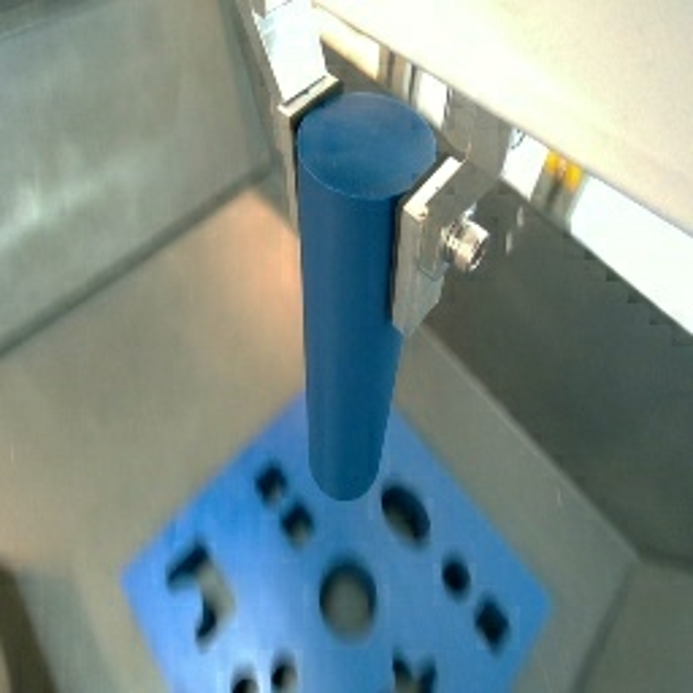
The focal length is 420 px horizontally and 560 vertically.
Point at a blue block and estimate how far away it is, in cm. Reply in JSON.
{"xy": [453, 610], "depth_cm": 30.8}
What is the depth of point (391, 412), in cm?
37.5
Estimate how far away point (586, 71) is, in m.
0.067
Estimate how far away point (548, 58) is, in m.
0.070
